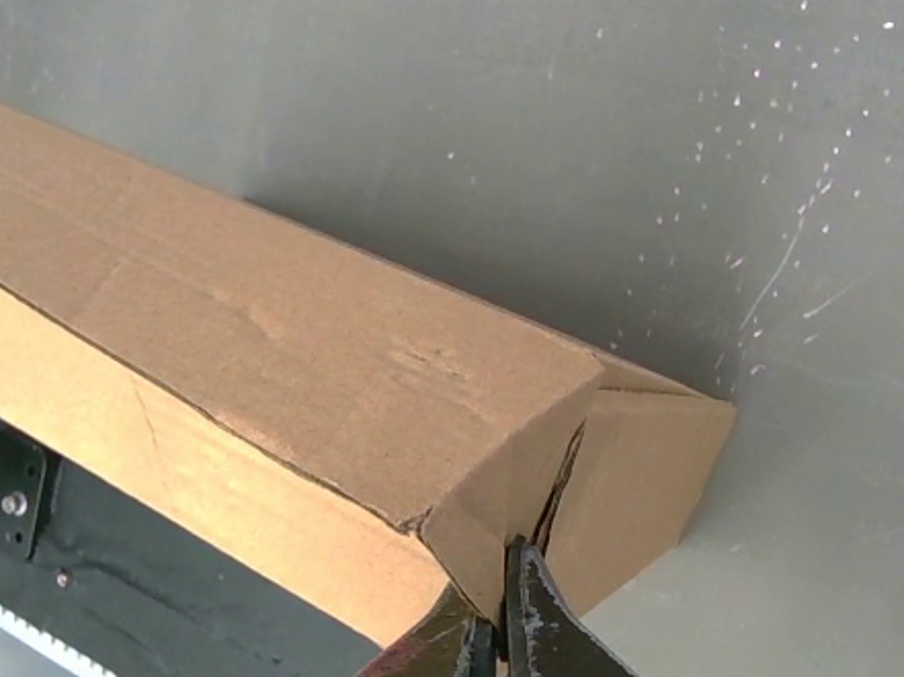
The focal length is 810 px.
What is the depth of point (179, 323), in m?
0.17
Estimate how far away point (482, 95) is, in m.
0.34
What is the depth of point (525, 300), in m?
0.34
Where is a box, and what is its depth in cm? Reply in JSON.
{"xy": [357, 425], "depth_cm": 14.2}
